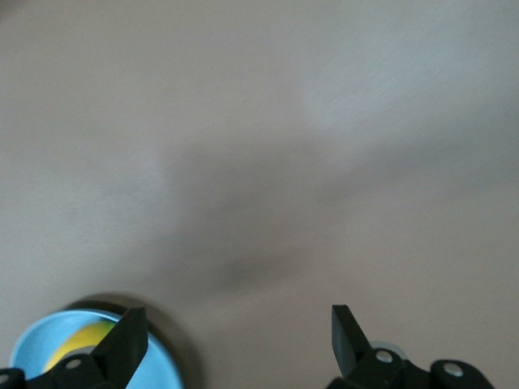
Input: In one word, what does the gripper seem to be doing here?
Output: Reaching
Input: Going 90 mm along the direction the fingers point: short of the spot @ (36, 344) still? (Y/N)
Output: Y.
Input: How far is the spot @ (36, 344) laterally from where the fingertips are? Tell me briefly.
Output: From here, 222 mm to the left.
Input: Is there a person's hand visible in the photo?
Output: No, there is no hand in view.
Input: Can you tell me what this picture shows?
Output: Two black gripper fingers extend over a plain greyish surface, with a light blue round container holding something yellow in the lower left corner.
